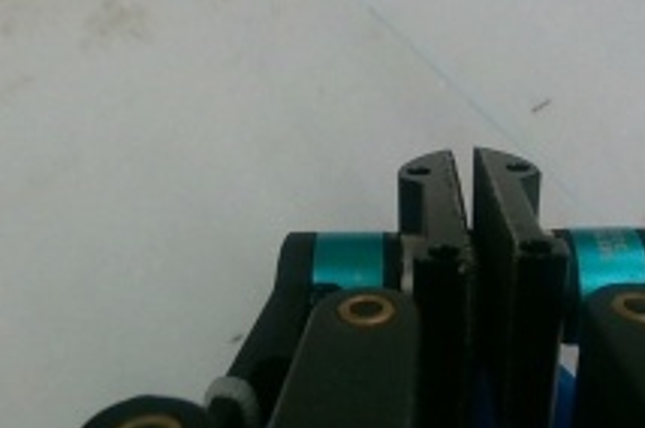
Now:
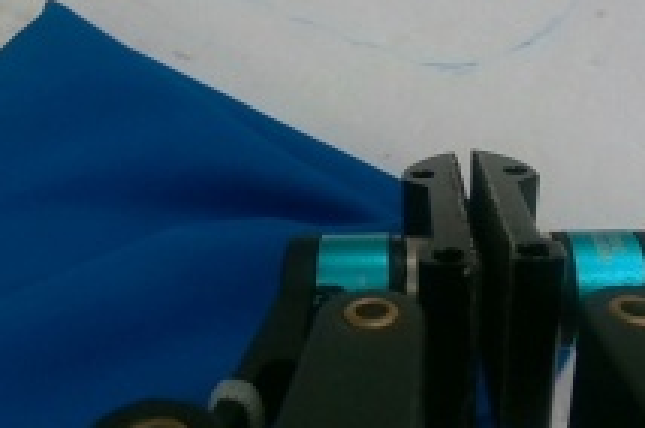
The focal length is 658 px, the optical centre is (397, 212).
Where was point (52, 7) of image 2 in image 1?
out of view
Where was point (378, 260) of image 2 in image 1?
moved
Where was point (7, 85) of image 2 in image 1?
out of view
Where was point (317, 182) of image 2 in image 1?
moved
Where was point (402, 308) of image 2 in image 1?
on the gripper
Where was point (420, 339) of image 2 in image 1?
on the gripper
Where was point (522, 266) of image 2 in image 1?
on the gripper
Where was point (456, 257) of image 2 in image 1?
on the gripper
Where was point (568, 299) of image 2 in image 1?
on the gripper
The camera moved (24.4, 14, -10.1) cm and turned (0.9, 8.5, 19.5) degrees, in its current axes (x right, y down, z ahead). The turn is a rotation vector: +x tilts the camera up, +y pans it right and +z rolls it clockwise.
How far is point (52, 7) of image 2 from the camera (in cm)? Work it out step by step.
Same point in image 1: out of view, so can't triangulate
Depth by eye ~ 18.7 cm
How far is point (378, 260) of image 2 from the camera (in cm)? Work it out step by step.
Same point in image 1: it moved, so can't triangulate
Depth by eye ~ 8.6 cm
